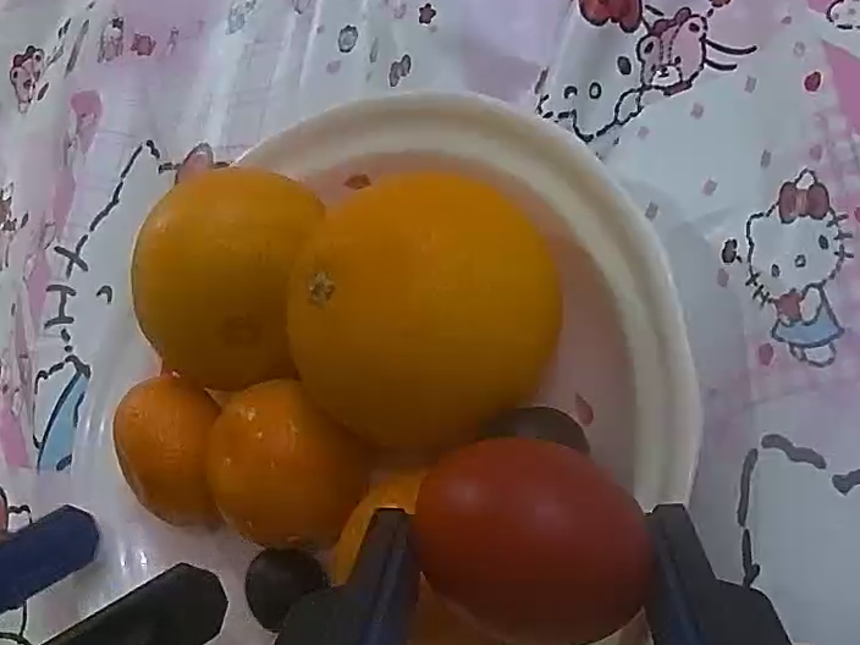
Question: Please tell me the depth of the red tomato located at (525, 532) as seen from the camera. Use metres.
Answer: I'd estimate 0.106 metres.

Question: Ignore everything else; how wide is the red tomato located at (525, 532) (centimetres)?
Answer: My estimate is 3.7 centimetres.

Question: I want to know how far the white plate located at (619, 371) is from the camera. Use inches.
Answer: I'd estimate 6.3 inches.

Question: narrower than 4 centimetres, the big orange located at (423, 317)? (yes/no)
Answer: no

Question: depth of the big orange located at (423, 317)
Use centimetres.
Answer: It's about 14.8 centimetres away.

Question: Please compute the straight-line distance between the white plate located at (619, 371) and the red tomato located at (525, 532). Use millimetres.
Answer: It's about 61 millimetres.

